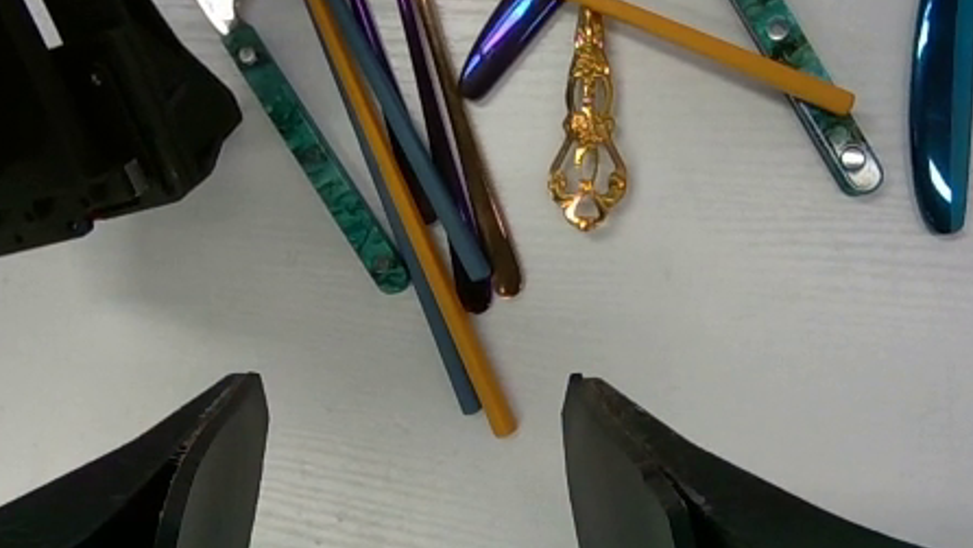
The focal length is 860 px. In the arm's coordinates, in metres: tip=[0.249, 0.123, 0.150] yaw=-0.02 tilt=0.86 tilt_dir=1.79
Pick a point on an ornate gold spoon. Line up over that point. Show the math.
Ornate gold spoon: pixel (590, 127)
Spot straight below the gripper: (531, 323)
Gap right in the picture ≈ 0.020 m
Gap up in the picture ≈ 0.064 m
Picture right, in the arm's axes = (cos(yaw), sin(yaw)) = (cos(-0.02), sin(-0.02)) = (1.000, -0.020)
Picture up, in the arm's axes = (-sin(yaw), cos(yaw)) = (0.020, 1.000)
Move = gap right × picture right + gap up × picture up = 0.020 × (1.000, -0.020) + 0.064 × (0.020, 1.000) = (0.021, 0.064) m
Target = tip + move = (0.249, 0.123) + (0.021, 0.064) = (0.270, 0.187) m
Length of the move = √(0.021² + 0.064²) = 0.067 m
Lined up before moving (within 0.02 m)? 0.067 ≥ 0.02, so no
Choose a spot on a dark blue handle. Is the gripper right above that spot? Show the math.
Dark blue handle: pixel (513, 38)
Spot straight below the gripper: (531, 323)
Gap right in the picture ≈ -0.006 m
Gap up in the picture ≈ 0.096 m
Picture right, in the arm's axes = (cos(yaw), sin(yaw)) = (cos(-0.02), sin(-0.02)) = (1.000, -0.020)
Picture up, in the arm's axes = (-sin(yaw), cos(yaw)) = (0.020, 1.000)
Move = gap right × picture right + gap up × picture up = -0.006 × (1.000, -0.020) + 0.096 × (0.020, 1.000) = (-0.004, 0.096) m
Target = tip + move = (0.249, 0.123) + (-0.004, 0.096) = (0.245, 0.219) m
Length of the move = √((-0.004)² + 0.096²) = 0.096 m
Lined up (within 0.02 m)? 0.096 ≥ 0.02, so no
